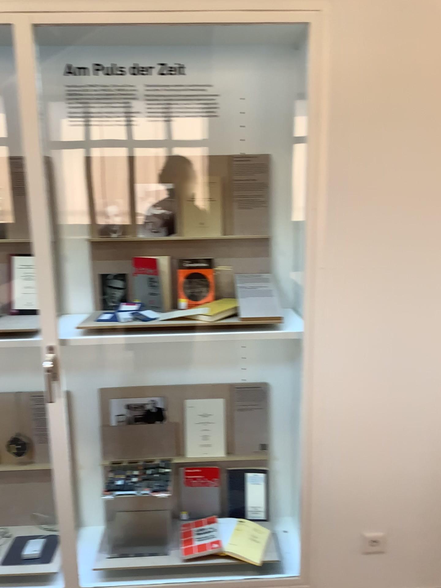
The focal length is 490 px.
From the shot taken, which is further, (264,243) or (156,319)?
(264,243)

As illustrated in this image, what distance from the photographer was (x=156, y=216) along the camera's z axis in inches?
70.6

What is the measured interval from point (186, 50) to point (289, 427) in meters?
1.57

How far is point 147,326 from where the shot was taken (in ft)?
5.59

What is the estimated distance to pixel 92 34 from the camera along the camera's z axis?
1.69m

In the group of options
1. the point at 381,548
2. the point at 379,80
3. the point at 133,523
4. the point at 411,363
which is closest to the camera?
the point at 379,80

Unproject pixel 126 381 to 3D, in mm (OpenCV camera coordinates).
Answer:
(-395, 397, 2066)

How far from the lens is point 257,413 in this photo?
2.09 m

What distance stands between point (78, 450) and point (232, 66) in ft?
5.53

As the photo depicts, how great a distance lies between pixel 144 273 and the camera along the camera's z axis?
6.19 ft

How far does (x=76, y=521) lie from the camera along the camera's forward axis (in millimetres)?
2055

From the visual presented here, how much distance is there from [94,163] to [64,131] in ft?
0.52

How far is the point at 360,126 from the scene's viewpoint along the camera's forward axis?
61.0 inches

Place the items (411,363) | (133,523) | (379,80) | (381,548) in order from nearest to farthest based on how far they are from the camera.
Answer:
(379,80) < (411,363) < (381,548) < (133,523)

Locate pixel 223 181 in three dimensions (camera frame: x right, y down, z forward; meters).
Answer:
(0.01, -0.42, 1.91)

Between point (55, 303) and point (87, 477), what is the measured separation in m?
0.78

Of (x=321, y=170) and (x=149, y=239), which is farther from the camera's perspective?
(x=149, y=239)

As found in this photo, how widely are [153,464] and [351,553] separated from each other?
849mm

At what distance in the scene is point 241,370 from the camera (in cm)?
208

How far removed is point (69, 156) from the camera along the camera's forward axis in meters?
1.87

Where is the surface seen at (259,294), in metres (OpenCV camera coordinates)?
(0.16, 0.03, 1.92)

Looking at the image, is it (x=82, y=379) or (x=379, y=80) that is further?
(x=82, y=379)

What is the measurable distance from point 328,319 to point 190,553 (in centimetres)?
107
